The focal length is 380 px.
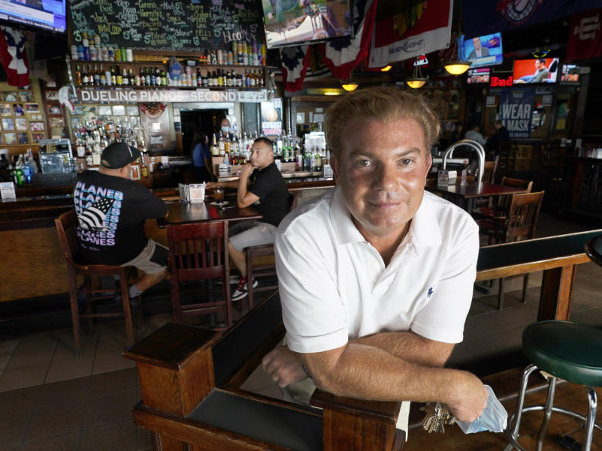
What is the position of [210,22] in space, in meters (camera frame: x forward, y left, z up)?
(6.11, 1.46, 3.28)

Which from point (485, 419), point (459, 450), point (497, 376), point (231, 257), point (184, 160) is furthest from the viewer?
point (184, 160)

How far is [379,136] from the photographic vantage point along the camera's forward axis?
1.11 metres

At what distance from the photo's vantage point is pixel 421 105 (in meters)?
1.19

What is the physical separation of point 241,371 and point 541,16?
4.42 metres

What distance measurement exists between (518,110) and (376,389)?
1319 cm

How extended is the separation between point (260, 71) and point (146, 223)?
4.31 m

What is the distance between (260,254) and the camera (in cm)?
360

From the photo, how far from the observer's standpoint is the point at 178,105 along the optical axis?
343 inches

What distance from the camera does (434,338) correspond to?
115 cm

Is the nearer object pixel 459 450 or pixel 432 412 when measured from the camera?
pixel 432 412

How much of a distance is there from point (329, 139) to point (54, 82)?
9850mm

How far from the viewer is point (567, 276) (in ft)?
7.35

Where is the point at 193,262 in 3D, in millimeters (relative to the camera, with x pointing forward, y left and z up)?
(4054, 1117, -376)

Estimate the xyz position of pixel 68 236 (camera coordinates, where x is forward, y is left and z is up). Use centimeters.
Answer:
(322, 192, -9)

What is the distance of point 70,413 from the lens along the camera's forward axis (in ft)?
8.56

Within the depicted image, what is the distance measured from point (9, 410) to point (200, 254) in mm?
1793

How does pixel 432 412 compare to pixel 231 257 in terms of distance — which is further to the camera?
pixel 231 257

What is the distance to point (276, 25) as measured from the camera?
18.6ft

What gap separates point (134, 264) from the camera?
325 cm

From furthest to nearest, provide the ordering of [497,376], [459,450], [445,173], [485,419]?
[445,173], [497,376], [459,450], [485,419]

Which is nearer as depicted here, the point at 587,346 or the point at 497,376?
the point at 587,346

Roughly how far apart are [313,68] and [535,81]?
6.87 metres
